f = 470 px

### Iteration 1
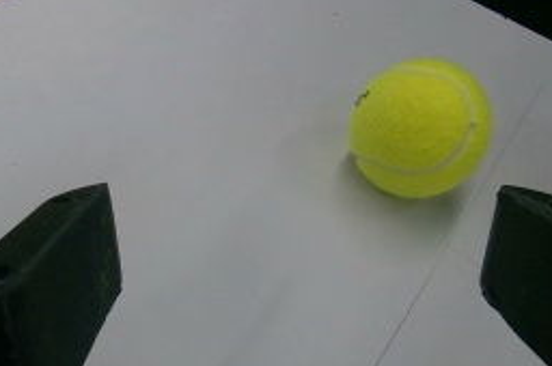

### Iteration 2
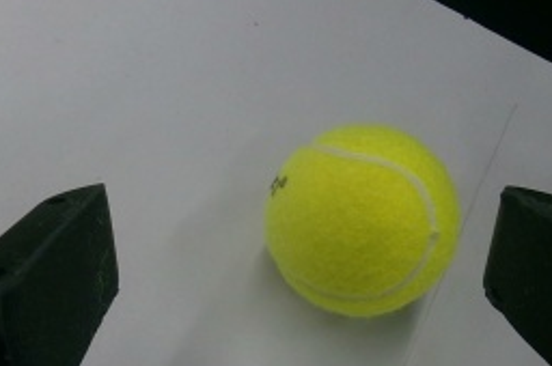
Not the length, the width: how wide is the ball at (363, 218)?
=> 0.063 m.
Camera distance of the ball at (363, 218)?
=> 0.136 m.

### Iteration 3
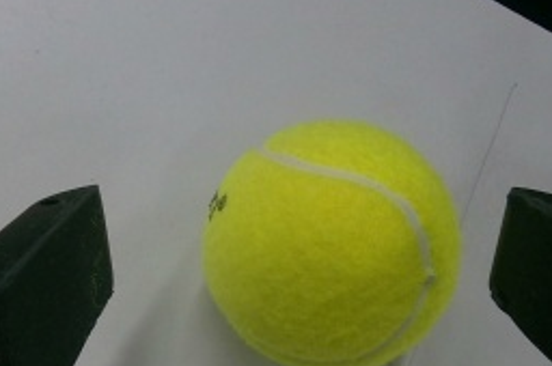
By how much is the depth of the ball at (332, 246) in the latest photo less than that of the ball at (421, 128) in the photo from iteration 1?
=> 0.107 m.
